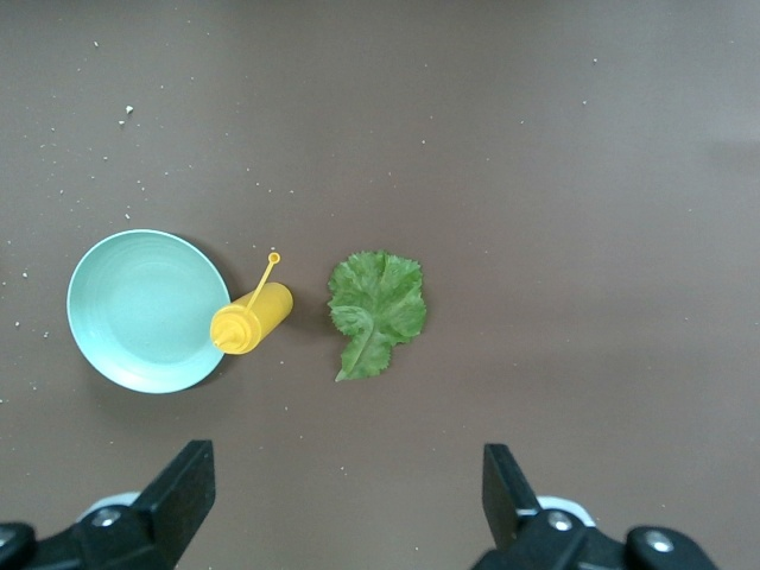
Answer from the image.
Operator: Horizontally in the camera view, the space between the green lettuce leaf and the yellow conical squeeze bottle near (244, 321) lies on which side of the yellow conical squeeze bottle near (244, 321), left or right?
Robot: right
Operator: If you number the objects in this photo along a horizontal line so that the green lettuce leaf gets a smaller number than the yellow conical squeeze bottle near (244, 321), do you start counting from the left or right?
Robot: right
